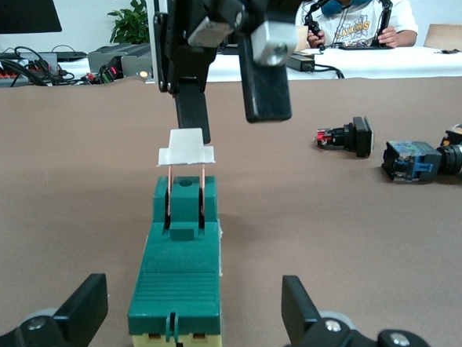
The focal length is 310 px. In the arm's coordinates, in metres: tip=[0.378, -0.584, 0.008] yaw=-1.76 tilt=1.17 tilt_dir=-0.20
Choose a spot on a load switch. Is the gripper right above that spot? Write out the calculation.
Load switch: at (180, 277)
Going straight down, the gripper lands at: (194, 292)
Gap right in the image: about -0.006 m
Gap up in the image: about -0.001 m
Image right, in the arm's axes = (cos(yaw), sin(yaw)) = (cos(-1.76), sin(-1.76)) = (-0.188, -0.982)
Image up, in the arm's axes = (-sin(yaw), cos(yaw)) = (0.982, -0.188)
Move = gap right * image right + gap up * image up = -0.006 * (-0.188, -0.982) + (-0.001) * (0.982, -0.188) = (0.000, 0.006) m
Target = tip + move = (0.378, -0.584) + (0.000, 0.006) = (0.378, -0.578) m
Distance to move = sqrt(0.000^2 + 0.006^2) = 0.006 m
Lined up (within 0.02 m)? 0.006 < 0.02, so yes
